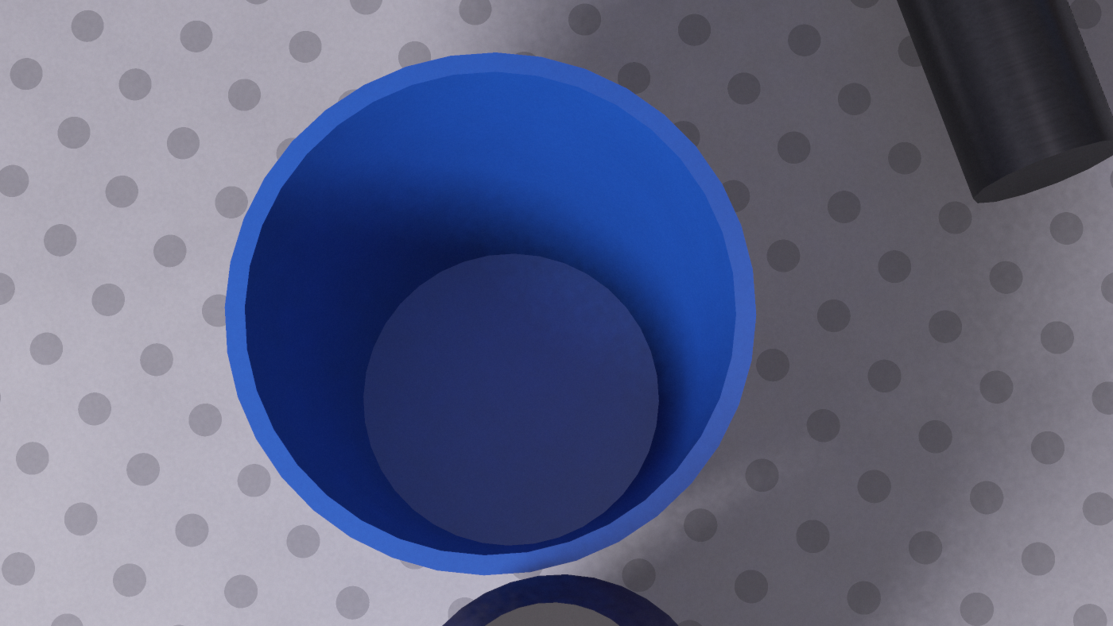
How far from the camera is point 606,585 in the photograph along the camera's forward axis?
635 millimetres

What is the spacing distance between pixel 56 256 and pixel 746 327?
0.483ft

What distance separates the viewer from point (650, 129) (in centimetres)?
65.4

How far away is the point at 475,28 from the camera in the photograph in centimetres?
74.5

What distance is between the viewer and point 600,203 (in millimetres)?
698

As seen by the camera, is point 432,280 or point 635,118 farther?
point 432,280

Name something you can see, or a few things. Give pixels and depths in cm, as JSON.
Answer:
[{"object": "cup", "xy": [490, 314], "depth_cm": 73.2}]

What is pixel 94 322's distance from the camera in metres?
0.74

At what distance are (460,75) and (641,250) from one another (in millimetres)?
59

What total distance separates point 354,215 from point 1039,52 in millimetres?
118

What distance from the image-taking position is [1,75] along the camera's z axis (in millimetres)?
746

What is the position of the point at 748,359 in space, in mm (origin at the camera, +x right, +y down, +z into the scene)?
(29, 7, 647)

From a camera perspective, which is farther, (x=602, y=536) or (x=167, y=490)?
(x=167, y=490)

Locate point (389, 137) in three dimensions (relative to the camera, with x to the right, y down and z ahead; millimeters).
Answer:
(-26, -27, 671)

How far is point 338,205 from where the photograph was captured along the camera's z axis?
679mm

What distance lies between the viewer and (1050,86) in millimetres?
714
